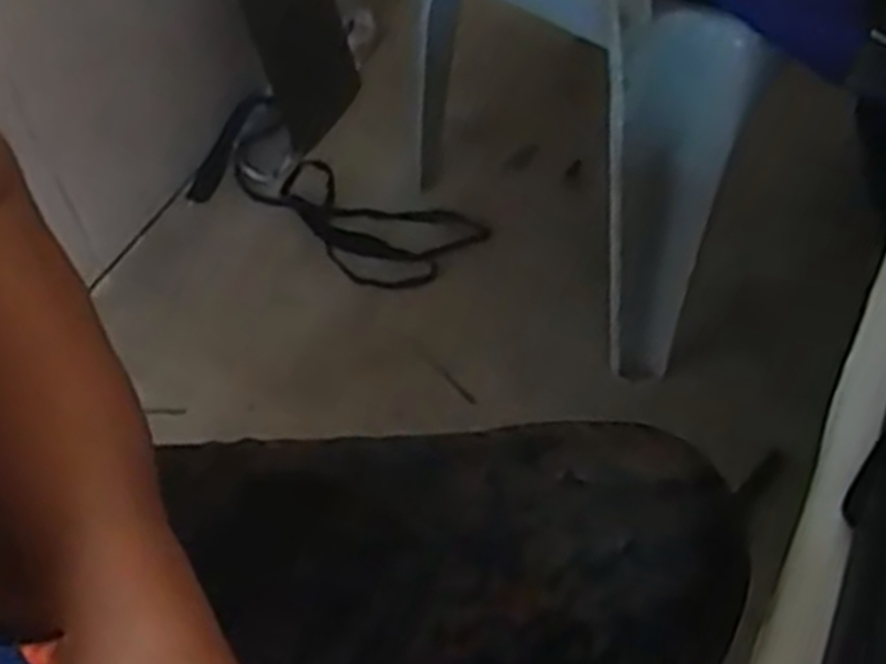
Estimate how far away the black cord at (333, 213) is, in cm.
127.0
